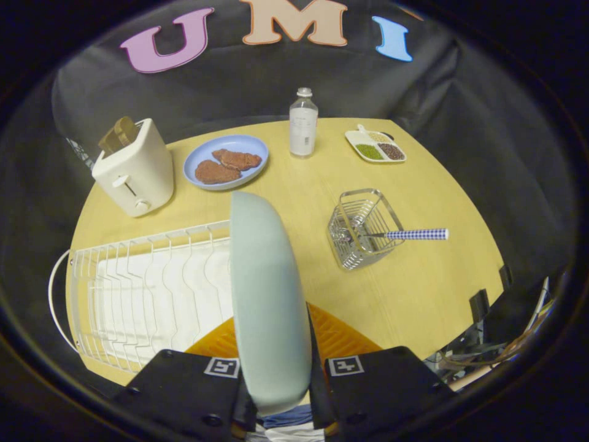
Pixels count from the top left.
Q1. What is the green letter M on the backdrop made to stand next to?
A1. The M is peach or tan, not green; it's between the U and the I.

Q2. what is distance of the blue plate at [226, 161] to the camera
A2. ~44.5 cm

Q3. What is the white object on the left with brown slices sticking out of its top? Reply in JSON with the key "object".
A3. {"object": "toaster"}

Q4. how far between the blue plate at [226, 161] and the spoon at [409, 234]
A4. ~42.2 cm

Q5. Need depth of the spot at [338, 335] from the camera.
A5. ~8.8 cm

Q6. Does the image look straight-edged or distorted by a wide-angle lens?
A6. Distorted, with a fisheye look and dark corners

